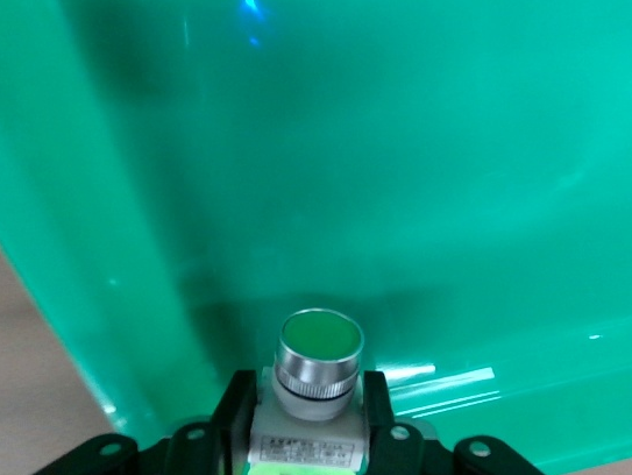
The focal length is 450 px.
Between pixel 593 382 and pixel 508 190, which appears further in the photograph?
pixel 593 382

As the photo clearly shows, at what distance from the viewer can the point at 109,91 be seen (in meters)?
0.122

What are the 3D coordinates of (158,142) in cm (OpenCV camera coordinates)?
(-4.5, -2.7, 13.1)

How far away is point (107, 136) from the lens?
0.127 metres

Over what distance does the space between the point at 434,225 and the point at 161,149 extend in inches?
3.62

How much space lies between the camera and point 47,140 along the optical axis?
11.4 cm

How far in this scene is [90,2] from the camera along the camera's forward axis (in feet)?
0.366

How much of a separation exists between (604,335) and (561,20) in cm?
14.0

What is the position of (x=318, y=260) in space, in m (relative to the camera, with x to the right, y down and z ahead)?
(0.001, 0.008, 0.154)

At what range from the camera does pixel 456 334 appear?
0.184m

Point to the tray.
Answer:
(427, 151)

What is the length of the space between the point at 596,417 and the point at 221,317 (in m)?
0.168

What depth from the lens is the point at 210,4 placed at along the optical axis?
11.3 centimetres

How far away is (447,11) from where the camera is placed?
120 mm

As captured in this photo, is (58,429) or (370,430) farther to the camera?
(58,429)

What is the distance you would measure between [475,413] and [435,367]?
0.033 metres

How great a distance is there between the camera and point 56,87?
0.115 m

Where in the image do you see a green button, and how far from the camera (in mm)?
[319,354], 129 mm

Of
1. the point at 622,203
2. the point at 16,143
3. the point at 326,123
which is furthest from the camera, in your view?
the point at 622,203
